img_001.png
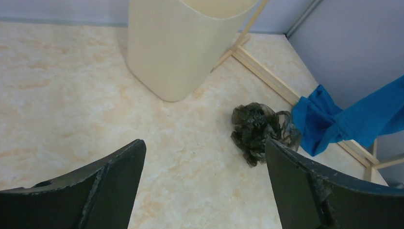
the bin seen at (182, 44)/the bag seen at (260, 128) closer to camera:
The bin
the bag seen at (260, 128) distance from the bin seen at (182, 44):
0.261 m
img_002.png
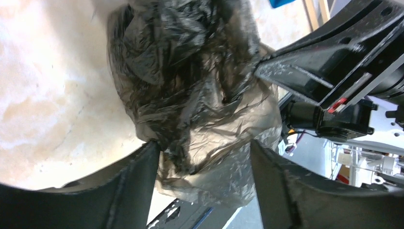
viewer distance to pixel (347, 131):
0.378 m
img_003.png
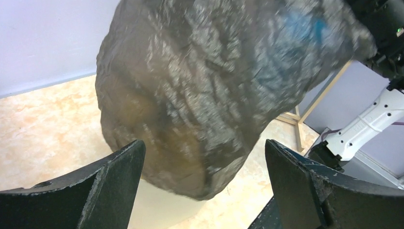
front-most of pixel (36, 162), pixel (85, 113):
Pixel (36, 162)
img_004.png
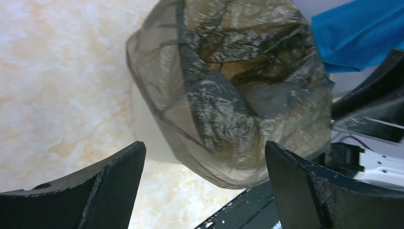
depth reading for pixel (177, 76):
0.179 m
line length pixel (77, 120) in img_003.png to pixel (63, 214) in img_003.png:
0.629 m
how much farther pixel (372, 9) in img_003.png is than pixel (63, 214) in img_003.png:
0.139 m
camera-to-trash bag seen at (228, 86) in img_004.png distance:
0.184 m
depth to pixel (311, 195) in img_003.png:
0.083 m
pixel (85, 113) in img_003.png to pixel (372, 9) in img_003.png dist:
0.678 m
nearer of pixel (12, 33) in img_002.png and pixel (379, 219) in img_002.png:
Pixel (379, 219) in img_002.png
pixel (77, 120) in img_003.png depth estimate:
0.606 m
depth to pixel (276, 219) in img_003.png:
0.530 m
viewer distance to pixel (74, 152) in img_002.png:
0.188 m
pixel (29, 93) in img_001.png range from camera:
0.423 m
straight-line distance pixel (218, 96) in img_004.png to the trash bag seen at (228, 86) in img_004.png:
0.015 m
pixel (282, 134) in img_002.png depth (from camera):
0.474 m
